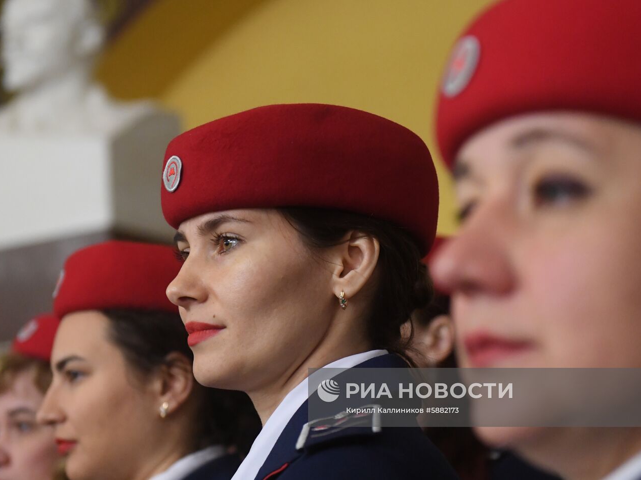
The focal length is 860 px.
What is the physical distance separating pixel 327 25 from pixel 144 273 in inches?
113

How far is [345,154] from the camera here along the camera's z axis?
1.33m

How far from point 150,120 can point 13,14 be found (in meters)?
0.81

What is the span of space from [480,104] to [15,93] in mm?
4356

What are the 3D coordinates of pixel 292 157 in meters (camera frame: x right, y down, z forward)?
(-0.04, -0.13, 1.33)

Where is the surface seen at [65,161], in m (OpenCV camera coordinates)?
(-1.17, -0.36, 3.95)

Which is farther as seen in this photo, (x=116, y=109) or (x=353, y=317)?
(x=116, y=109)

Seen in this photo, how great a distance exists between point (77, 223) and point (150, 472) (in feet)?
7.05

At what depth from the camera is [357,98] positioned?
13.4ft

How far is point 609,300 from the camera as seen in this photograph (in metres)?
0.65

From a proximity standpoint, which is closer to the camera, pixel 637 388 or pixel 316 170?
pixel 637 388

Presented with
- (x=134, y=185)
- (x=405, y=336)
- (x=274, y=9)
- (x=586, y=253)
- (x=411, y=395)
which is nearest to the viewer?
(x=586, y=253)

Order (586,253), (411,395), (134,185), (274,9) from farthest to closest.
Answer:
(274,9) > (134,185) > (411,395) > (586,253)

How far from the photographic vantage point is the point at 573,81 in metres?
0.69

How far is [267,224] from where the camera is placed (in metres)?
1.35

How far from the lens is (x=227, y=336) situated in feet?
4.31

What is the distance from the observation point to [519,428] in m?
0.67

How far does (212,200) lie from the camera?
1.36 metres

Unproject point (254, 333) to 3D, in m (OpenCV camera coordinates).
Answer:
(-0.10, 0.14, 1.31)

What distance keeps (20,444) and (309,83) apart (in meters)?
2.53

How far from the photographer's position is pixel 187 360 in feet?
6.38

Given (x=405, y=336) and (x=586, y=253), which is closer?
(x=586, y=253)

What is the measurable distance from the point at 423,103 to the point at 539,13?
308 cm
